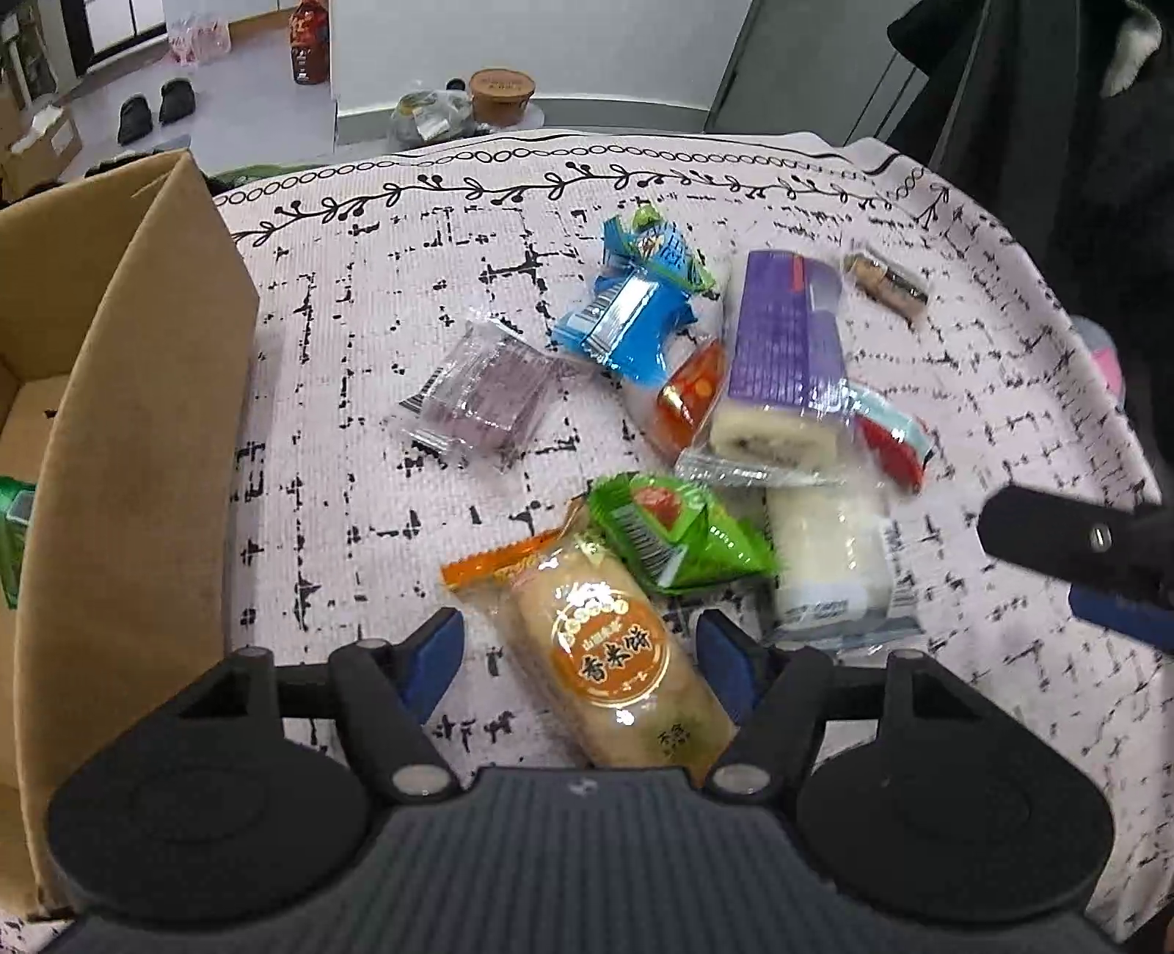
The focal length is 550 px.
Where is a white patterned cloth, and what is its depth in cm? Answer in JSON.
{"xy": [368, 260], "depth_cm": 21.1}
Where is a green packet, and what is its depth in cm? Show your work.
Location: (674, 534)
Endpoints: (669, 476), (694, 591)
Size in the image = √((694 - 669)² + (591 - 476)²) = 118 px
True size ≈ 3.4 cm
Distance from the camera = focal length · true size / size in the image = 550 · 3.4 / 118 = 15.8 cm
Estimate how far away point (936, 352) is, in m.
0.238
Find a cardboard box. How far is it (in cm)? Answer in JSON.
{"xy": [124, 634], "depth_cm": 8.3}
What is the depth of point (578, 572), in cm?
14.1
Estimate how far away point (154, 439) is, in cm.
10.4
